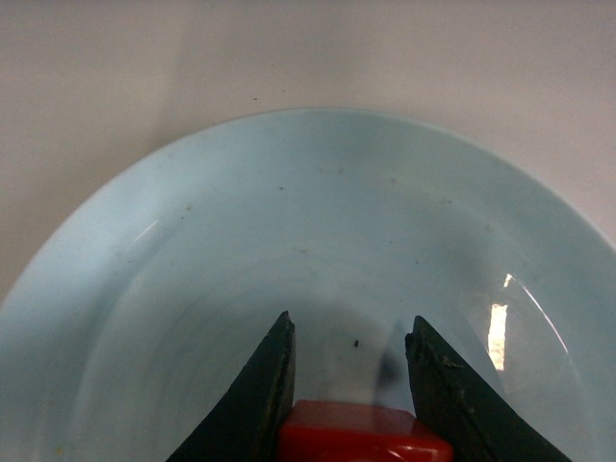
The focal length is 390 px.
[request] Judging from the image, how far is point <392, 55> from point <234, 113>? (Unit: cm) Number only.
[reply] 6.3
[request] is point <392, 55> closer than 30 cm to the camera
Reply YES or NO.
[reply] YES
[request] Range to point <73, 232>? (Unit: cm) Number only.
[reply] 11.6
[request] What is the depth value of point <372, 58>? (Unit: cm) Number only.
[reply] 14.4
